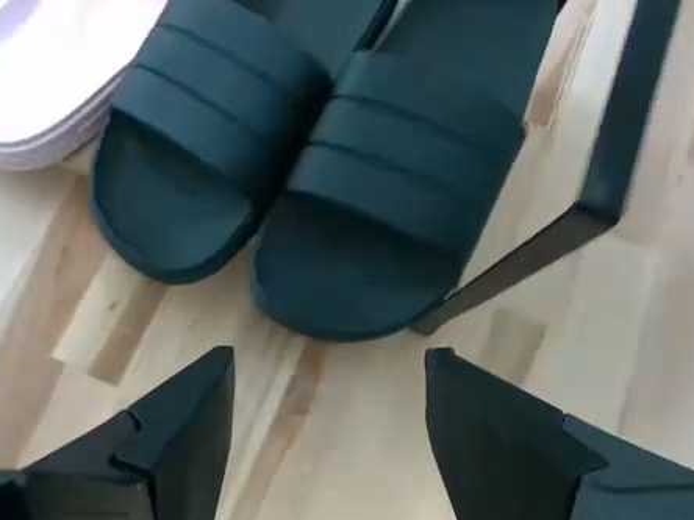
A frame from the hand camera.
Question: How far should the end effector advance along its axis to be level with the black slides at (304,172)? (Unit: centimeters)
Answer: 12.7 centimeters

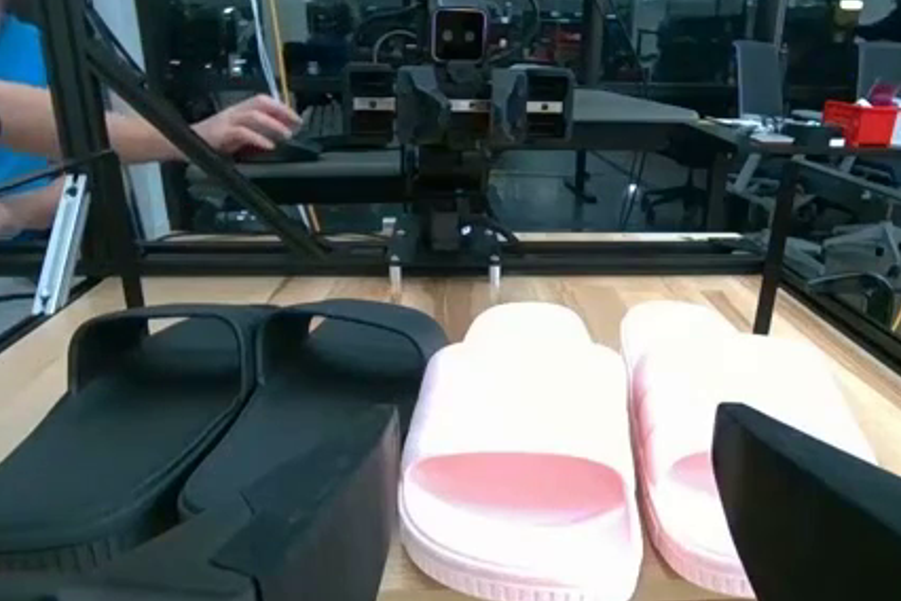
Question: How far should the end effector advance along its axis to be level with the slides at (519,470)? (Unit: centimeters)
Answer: 12.7 centimeters

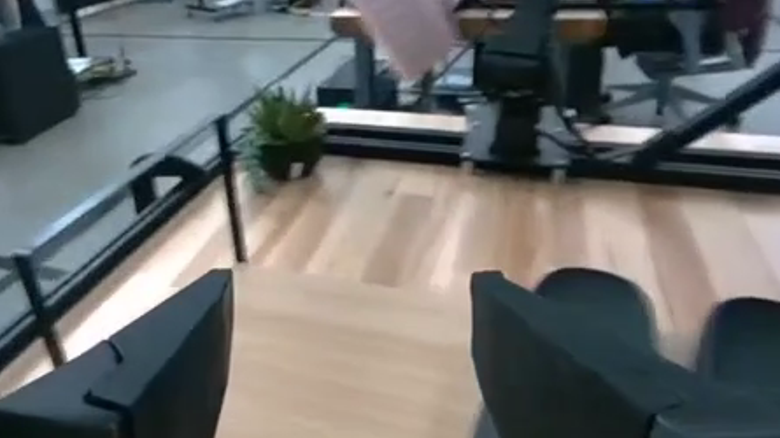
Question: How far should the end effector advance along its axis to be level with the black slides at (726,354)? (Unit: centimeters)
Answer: 17.4 centimeters

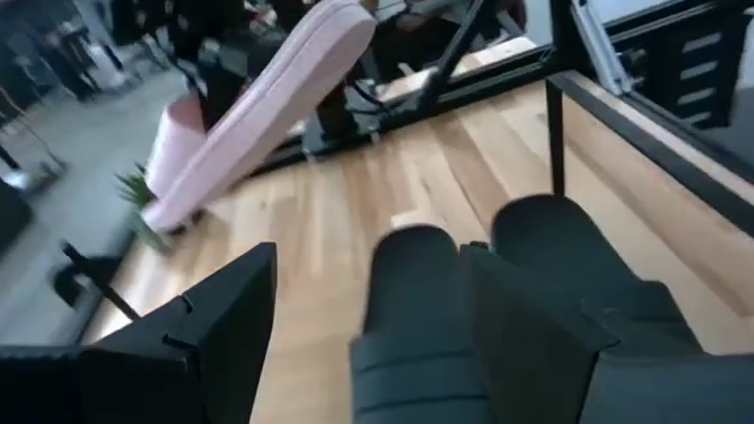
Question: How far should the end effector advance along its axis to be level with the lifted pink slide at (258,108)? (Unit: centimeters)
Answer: 16.6 centimeters

